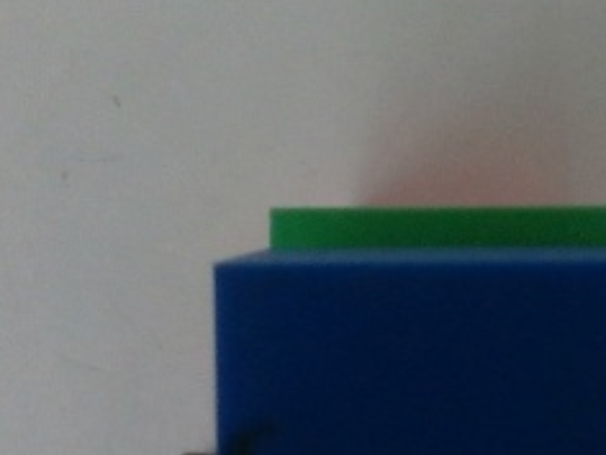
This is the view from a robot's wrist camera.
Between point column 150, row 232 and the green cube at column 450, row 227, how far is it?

0.065 meters

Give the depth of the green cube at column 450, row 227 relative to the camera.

0.249 meters

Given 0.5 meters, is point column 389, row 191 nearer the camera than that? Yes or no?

Yes

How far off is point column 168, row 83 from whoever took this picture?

0.258 meters

